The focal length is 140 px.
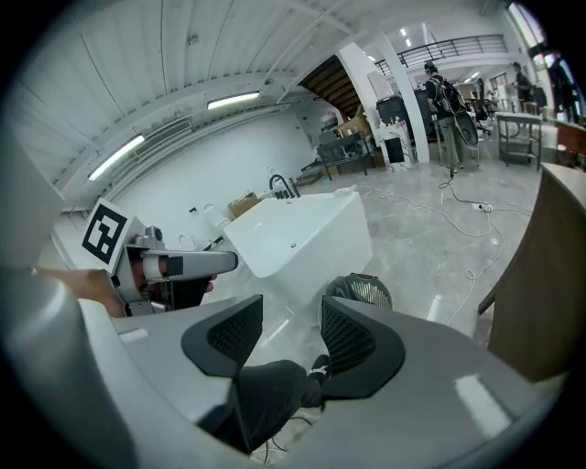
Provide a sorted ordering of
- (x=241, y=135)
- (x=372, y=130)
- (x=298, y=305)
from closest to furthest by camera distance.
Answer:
(x=298, y=305)
(x=372, y=130)
(x=241, y=135)

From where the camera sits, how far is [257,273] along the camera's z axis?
1.882 feet

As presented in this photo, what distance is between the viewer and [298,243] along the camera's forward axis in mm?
1456

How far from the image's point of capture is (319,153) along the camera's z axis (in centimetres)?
288.8

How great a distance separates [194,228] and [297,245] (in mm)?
2959

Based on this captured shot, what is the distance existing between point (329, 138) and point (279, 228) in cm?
282.4

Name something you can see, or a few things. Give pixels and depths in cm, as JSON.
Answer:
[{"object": "basket", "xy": [358, 291], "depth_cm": 66.8}, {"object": "tub", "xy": [301, 233], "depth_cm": 137.3}]

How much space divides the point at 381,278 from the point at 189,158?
4236mm

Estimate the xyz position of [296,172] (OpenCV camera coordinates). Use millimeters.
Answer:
(45, -1907, 4399)

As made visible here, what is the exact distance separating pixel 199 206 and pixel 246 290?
2.765 metres

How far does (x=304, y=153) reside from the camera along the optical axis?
449.6cm

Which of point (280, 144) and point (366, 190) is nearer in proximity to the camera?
point (366, 190)

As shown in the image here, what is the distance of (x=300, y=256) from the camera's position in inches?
23.25

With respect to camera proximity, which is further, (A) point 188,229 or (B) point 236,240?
(A) point 188,229

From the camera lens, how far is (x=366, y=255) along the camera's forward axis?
0.953 metres

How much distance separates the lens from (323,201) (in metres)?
0.969

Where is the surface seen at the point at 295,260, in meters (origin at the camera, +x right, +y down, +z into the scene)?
(0.002, 0.128, 0.576)

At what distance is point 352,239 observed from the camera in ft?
2.640
